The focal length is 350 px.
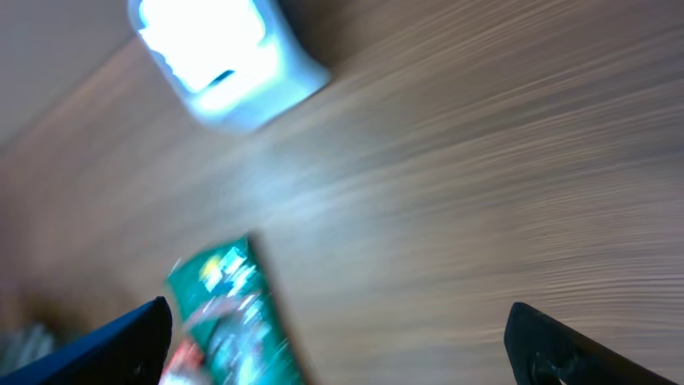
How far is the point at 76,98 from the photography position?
445mm

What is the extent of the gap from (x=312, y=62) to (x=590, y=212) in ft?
0.743

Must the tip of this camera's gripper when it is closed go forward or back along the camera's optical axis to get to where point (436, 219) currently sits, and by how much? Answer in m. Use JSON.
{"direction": "forward", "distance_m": 0.170}

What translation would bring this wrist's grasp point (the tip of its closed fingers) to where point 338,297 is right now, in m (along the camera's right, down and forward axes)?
(0.000, 0.061, 0.218)

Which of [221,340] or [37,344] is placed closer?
[221,340]

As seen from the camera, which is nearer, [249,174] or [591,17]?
[591,17]

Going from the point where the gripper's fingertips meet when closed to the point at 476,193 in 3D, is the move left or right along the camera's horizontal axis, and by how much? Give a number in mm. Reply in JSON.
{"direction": "right", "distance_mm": 100}

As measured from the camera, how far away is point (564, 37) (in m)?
0.215

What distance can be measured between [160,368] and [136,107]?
15.17 inches

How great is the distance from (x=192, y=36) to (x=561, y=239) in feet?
0.960

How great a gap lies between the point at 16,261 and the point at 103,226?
270 mm

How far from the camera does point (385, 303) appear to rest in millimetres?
293

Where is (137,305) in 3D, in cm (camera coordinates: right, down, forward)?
(-26.1, 14.8, 44.6)

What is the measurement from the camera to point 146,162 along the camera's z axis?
400 mm

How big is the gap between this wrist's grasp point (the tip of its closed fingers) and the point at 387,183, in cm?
19.2

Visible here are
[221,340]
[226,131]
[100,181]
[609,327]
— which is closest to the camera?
[609,327]

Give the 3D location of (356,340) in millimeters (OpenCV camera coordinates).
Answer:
(16, 134, 310)

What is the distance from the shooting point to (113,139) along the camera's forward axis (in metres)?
0.421

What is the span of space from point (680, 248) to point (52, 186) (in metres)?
0.686

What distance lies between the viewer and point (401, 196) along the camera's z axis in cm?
27.5

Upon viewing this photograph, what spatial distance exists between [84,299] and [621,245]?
24.82 inches

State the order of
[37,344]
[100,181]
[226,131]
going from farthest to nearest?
[37,344] > [100,181] > [226,131]

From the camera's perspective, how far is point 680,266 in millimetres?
206

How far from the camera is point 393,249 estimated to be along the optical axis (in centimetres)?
28.3

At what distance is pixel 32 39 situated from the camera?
0.340 m

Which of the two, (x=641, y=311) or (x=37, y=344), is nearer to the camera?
(x=641, y=311)

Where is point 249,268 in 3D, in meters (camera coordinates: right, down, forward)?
(-0.088, 0.077, 0.343)
